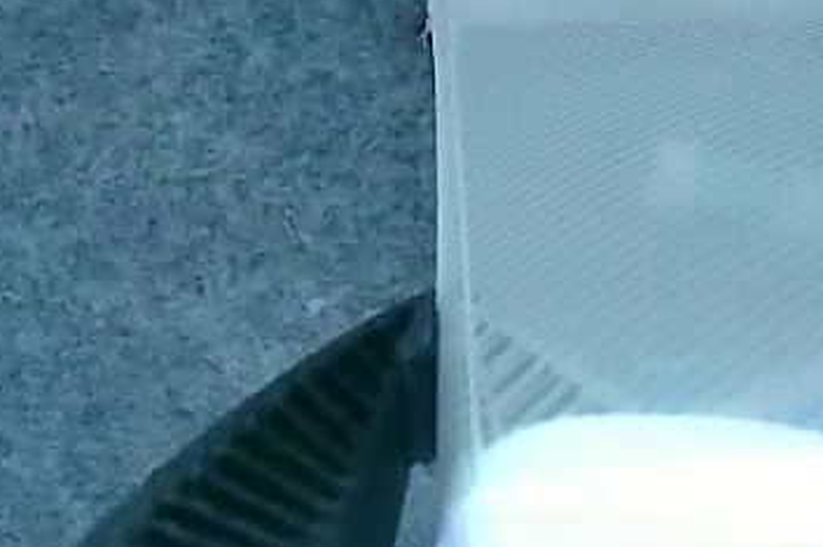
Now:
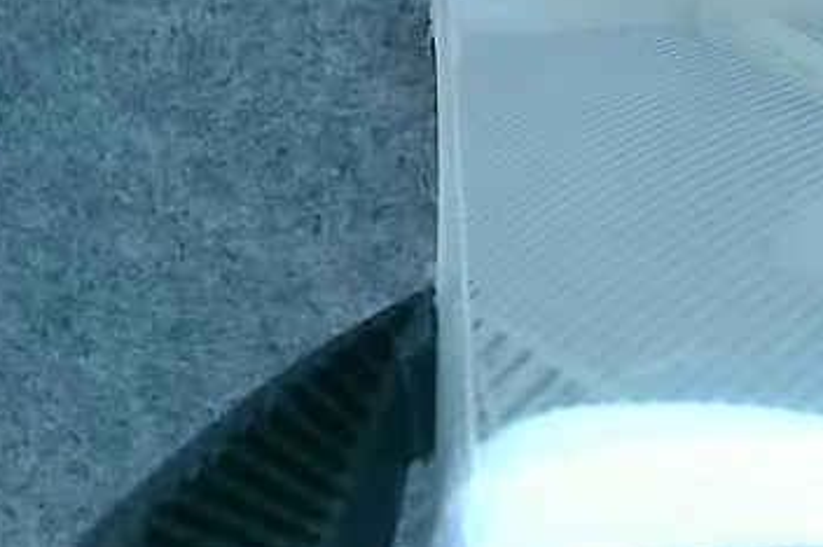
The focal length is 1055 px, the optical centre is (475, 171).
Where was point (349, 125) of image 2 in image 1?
[213, 182]
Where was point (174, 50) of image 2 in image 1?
[31, 146]
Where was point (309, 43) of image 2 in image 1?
[159, 112]
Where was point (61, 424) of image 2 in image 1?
out of view
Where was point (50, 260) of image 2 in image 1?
out of view
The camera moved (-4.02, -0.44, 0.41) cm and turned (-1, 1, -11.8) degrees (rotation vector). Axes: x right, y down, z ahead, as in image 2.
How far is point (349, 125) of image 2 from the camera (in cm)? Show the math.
Same point in image 1: (213, 182)
Lens distortion: small
With the camera's turn undone = (213, 182) rotated by (1, -1, 11.8) degrees = (199, 108)
Shift in x = 199 - 349 = -150 px
Pixels from centre = 199 - 475 = -276 px
Depth = (focal length * move right - pixels from centre * move ahead) / shift = (1055 * (-4.02) - (-276) * 0.41) / (-150) = (-4241.1 - (-113.16)) / (-150) = -4127.94 / (-150) = 27.5 cm
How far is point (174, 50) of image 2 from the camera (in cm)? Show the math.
Same point in image 1: (31, 146)
Lens distortion: small
With the camera's turn undone = (31, 146) rotated by (1, -1, 11.8) degrees = (25, 34)
Shift in x = 25 - 174 = -149 px
Pixels from centre = 25 - 475 = -450 px
Depth = (focal length * move right - pixels from centre * move ahead) / shift = (1055 * (-4.02) - (-450) * 0.41) / (-149) = (-4241.1 - (-184.5)) / (-149) = -4056.6 / (-149) = 27.2 cm
